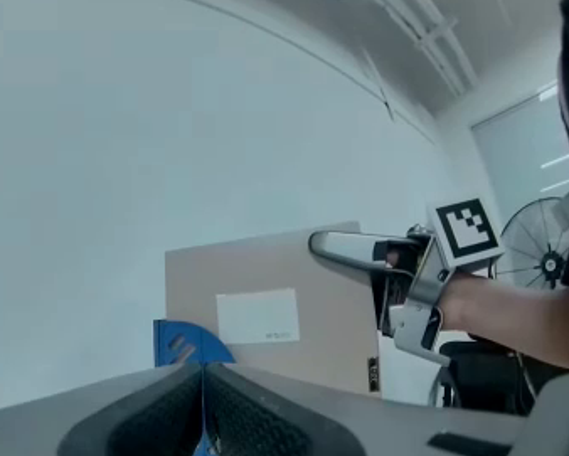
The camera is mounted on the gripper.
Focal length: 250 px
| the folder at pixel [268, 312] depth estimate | 28.3 centimeters |
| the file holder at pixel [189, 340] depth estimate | 27.1 centimeters |
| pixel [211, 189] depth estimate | 57.8 centimeters |
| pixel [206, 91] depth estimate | 64.5 centimeters |
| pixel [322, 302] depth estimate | 28.4 centimeters |
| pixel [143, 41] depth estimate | 55.2 centimeters |
